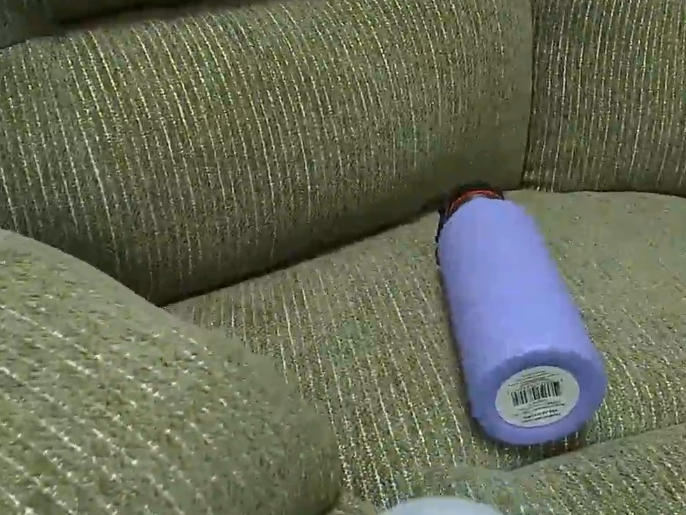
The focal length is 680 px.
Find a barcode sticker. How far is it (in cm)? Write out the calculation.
Location: (537, 395)
Edges: (495, 407), (578, 386)
Span in pixels = √((578 - 495)² + (407 - 386)²) = 86 px
True span ≈ 4.5 cm
Distance from the camera = focal length × true span / span in pixels = 680 × 4.5 / 86 = 35.6 cm
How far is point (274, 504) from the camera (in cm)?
23.2
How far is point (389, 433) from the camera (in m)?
0.38
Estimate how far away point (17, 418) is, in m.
0.20
